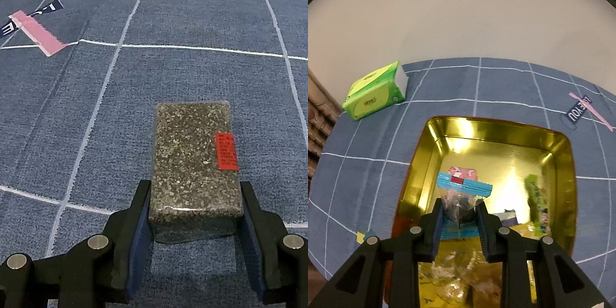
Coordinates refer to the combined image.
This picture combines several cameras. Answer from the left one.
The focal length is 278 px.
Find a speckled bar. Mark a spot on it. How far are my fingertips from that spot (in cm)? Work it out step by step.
Where the fingertips would meet: at (196, 196), depth ≈ 12.9 cm
Speckled bar: at (195, 165), depth ≈ 11.1 cm
Ahead = object depth - fingertip depth = 11.1 - 12.9 = -1.8 cm
Right of the fingertips ≈ 0.0 cm
Down from the fingertips ≈ -1.8 cm
Distance = √(ahead² + right² + down²) = √((-1.8)² + 0.0² + (-1.8)²) = 2.5 cm
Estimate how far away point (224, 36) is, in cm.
21.0
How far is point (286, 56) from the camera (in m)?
0.196
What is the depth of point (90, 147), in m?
0.145
